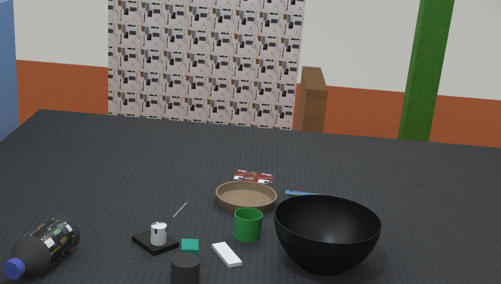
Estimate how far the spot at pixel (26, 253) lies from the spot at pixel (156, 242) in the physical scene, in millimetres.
220 mm
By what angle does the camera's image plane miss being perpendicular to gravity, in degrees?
70°
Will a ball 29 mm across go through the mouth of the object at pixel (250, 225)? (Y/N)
Y
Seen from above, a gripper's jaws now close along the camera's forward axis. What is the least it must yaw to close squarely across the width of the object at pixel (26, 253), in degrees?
72°
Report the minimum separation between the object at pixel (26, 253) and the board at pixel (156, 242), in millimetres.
95 mm
